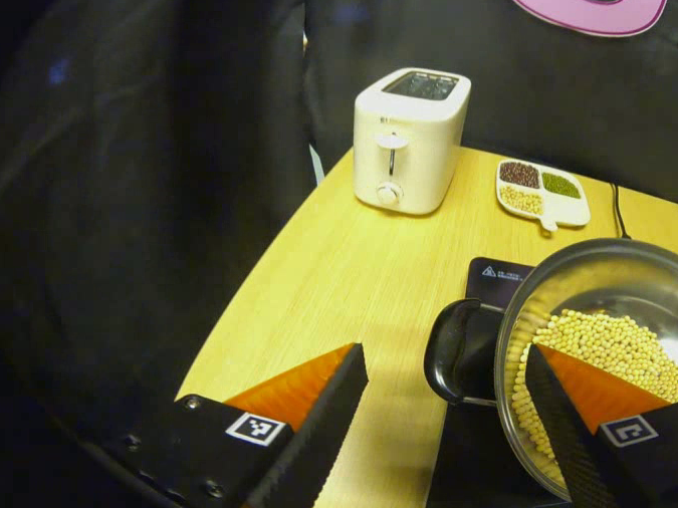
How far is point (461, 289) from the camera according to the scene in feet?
0.99

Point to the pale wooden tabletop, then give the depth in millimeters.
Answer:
(368, 281), 328 millimeters

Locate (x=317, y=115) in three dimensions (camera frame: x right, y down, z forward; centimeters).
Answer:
(-6.5, -33.5, 65.1)

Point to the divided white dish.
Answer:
(543, 191)

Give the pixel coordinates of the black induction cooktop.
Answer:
(488, 473)

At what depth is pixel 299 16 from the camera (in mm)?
505

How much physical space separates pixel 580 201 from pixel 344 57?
526 mm

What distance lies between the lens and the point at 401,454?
0.20 metres

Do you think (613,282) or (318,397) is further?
(613,282)

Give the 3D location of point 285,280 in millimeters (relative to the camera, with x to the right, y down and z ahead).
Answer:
(-57, 32, 337)

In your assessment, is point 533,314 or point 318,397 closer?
point 318,397

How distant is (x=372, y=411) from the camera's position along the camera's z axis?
232 millimetres

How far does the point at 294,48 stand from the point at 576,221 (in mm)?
675

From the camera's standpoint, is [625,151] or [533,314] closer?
[533,314]

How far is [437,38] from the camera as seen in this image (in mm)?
411

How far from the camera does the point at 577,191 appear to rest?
0.38 meters

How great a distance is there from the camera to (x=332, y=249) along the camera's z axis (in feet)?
1.19

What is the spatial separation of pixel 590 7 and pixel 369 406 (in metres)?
0.64

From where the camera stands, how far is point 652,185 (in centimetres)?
37.5

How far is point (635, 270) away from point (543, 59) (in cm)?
41.5

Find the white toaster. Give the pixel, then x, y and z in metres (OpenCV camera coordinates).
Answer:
[409, 140], at (0.069, -0.135, 0.311)
